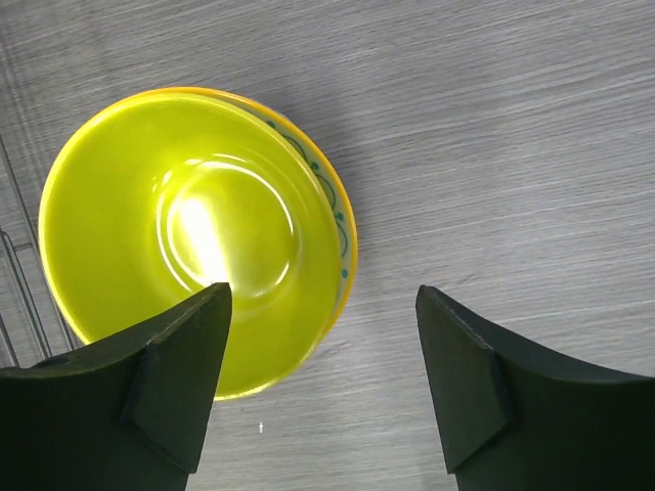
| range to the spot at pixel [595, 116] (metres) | 0.239 |
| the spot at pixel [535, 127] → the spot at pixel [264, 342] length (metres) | 0.205 |
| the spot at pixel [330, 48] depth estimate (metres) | 0.252 |
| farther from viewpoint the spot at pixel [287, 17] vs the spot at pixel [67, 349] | spot at pixel [67, 349] |
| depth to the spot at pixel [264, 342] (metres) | 0.172 |
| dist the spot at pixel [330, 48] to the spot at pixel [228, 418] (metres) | 0.271 |
